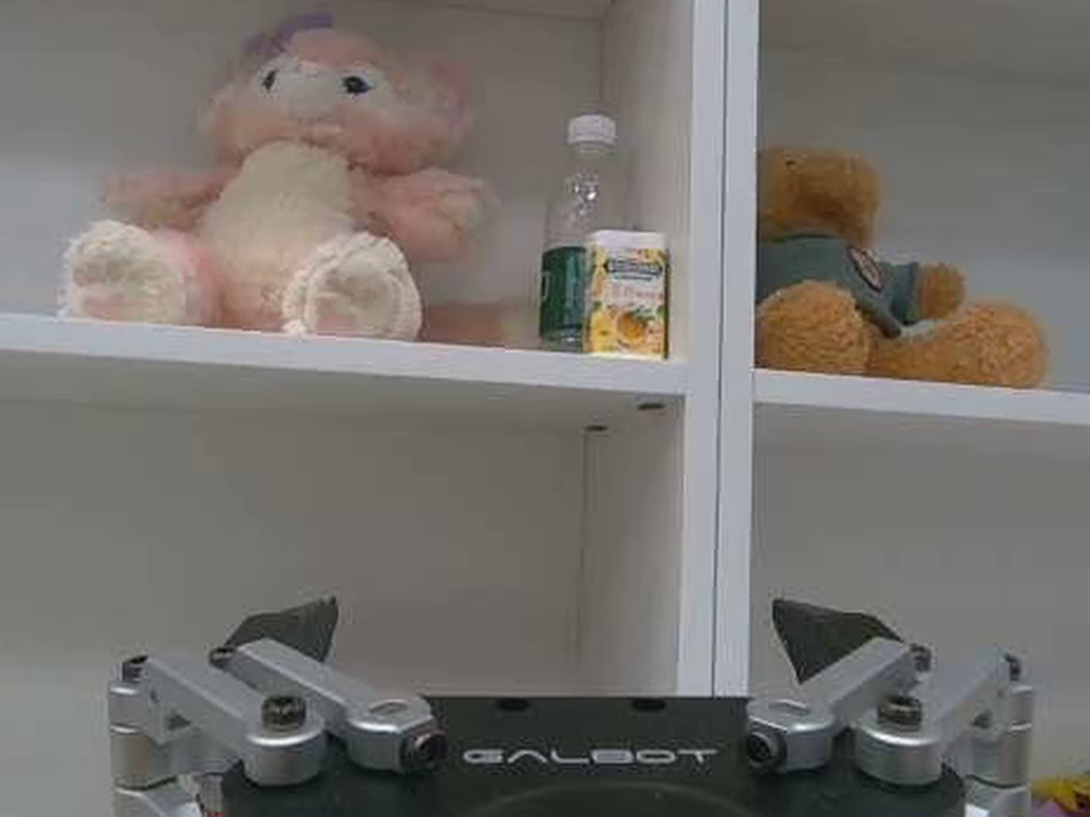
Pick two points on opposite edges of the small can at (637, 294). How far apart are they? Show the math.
True span ≈ 4.4 cm
Opposite edges: (588, 294), (665, 294)
Span in pixels = 665 − 588 = 77 px
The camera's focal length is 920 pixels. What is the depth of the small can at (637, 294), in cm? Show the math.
Depth = focal length × true span / span in pixels = 920 × 4.4 / 77 = 52.6 cm
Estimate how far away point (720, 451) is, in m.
0.49
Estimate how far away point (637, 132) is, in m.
0.62
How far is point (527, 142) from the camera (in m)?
0.74
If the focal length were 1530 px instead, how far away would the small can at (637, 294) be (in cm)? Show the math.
Depth = focal length × true span / span in pixels = 1530 × 4.4 / 77 = 87.4 cm
